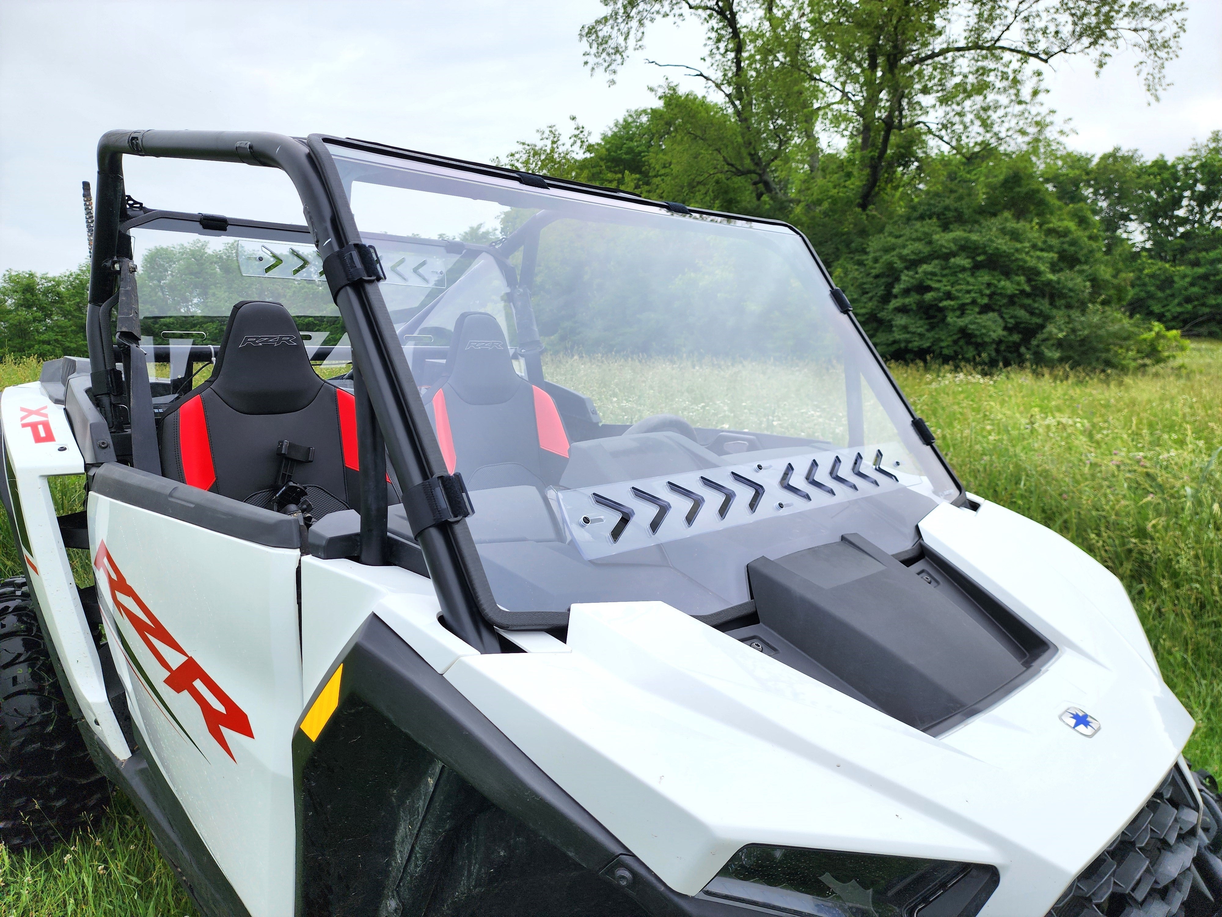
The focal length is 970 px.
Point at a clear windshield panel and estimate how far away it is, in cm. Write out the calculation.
Position in the image: (634, 387)
Edges: (336, 162), (913, 538)
Size in the image = √((913 − 336)² + (538 − 162)²) = 689 px
Actual size ≈ 122.2 cm
Depth = focal length × actual size / size in the image = 970 × 122.2 / 689 = 172.0 cm
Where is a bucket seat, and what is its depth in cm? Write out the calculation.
Position in the image: (264, 417)
Edges: (218, 359), (335, 510)
Size in the image = √((335 − 218)² + (510 − 359)²) = 191 px
Actual size ≈ 49.6 cm
Depth = focal length × actual size / size in the image = 970 × 49.6 / 191 = 251.9 cm
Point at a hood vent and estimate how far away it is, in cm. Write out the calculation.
Position in the image: (890, 632)
Edges: (751, 586), (1032, 674)
Size in the image = √((1032 − 751)² + (674 − 586)²) = 294 px
Actual size ≈ 42.4 cm
Depth = focal length × actual size / size in the image = 970 × 42.4 / 294 = 139.9 cm
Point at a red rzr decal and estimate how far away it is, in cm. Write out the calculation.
Position in the image: (184, 669)
Edges: (96, 557), (235, 760)
Size in the image = √((235 − 96)² + (760 − 557)²) = 246 px
Actual size ≈ 42.0 cm
Depth = focal length × actual size / size in the image = 970 × 42.0 / 246 = 165.6 cm
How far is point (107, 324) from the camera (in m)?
2.045
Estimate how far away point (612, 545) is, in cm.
139.6
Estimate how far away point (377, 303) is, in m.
1.315
